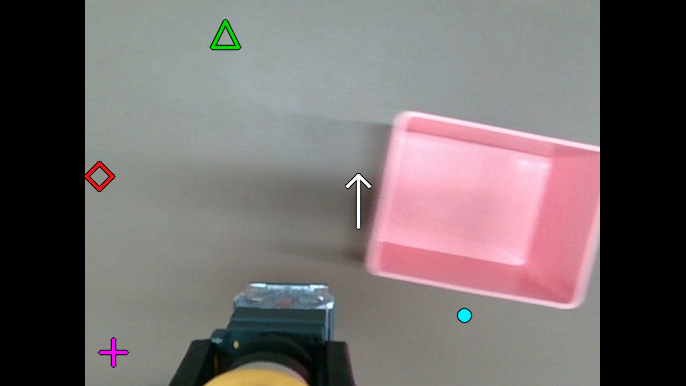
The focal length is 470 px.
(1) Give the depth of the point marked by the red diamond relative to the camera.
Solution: 36.1 cm
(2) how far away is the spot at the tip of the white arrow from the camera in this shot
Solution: 37.8 cm
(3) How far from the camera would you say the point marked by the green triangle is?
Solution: 35.6 cm
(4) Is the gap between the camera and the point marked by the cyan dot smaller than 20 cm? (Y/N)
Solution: N
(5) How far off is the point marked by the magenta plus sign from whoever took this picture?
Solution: 38.0 cm
